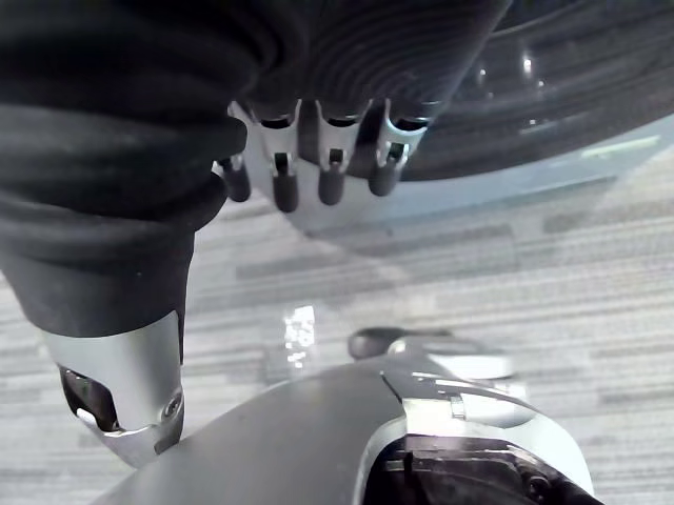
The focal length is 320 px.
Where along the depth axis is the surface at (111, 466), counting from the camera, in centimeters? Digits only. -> 68.9
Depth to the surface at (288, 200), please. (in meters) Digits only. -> 0.167
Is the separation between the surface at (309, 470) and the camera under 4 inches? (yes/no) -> Yes.
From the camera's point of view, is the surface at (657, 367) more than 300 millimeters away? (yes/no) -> Yes.
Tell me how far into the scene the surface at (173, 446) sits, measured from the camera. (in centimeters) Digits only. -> 7.9
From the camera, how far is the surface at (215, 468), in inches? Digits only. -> 2.6
